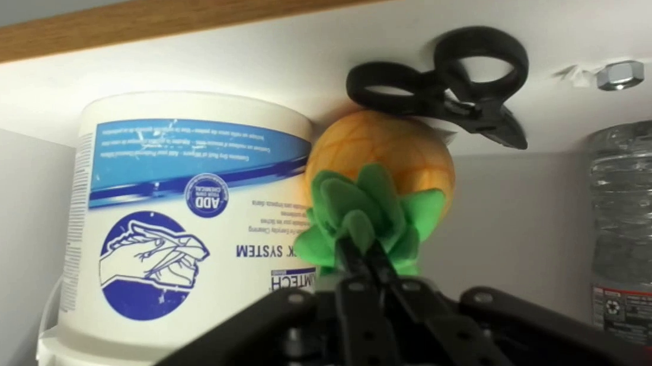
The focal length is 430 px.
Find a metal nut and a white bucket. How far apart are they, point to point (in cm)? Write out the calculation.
Metal nut: pixel (621, 74), depth ≈ 18.4 cm
White bucket: pixel (187, 209), depth ≈ 22.5 cm
Offset across the image ≈ 20.0 cm
Depth offset = 22.5 - 18.4 = 4.1 cm
Total distance = √(offset across the image² + depth offset²) = √(20.0² + 4.1²) = 20.4 cm
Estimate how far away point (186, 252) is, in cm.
22.3
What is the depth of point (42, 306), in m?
0.359
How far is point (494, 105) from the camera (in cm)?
21.7
